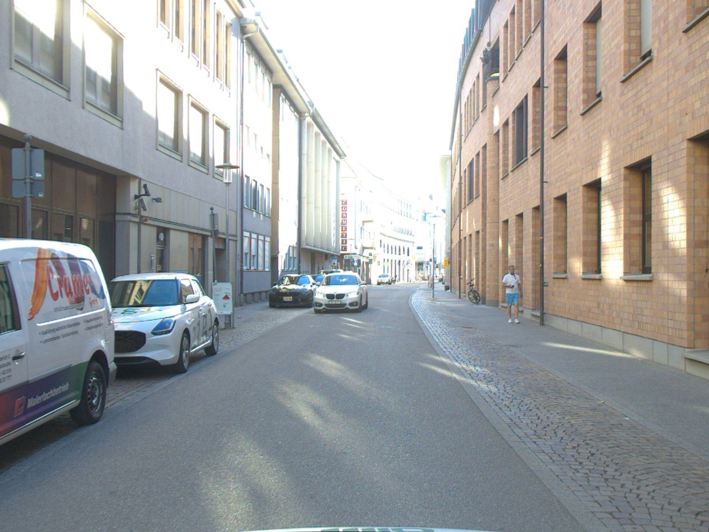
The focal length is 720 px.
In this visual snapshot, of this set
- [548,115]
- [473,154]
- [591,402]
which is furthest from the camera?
[473,154]

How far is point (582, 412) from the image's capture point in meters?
7.94

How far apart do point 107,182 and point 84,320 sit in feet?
40.3

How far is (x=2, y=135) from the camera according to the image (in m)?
13.1

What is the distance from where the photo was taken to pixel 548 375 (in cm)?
1094

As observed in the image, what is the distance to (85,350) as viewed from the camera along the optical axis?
6850 millimetres

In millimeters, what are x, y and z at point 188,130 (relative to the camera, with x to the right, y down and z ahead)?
(-5553, -4324, 23824)

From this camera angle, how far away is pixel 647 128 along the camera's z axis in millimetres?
13191

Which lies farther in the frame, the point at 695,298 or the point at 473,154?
the point at 473,154

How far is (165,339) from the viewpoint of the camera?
33.8ft

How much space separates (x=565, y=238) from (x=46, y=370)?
16.7 meters

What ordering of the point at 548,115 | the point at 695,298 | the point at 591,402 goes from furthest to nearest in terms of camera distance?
the point at 548,115 > the point at 695,298 > the point at 591,402

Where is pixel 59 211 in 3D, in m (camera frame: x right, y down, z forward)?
(-6.52, -1.15, 15.69)

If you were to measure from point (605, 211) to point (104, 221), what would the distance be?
12417mm

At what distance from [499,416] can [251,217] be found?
26.6 meters

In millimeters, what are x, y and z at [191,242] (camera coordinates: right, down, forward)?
(-5564, -750, 24248)

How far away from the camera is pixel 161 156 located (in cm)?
2130

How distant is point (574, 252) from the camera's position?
60.1 feet

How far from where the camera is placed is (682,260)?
460 inches

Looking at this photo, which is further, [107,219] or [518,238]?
[518,238]

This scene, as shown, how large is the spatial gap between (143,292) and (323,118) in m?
41.1

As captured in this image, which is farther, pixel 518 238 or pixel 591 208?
pixel 518 238

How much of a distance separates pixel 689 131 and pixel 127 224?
13659mm
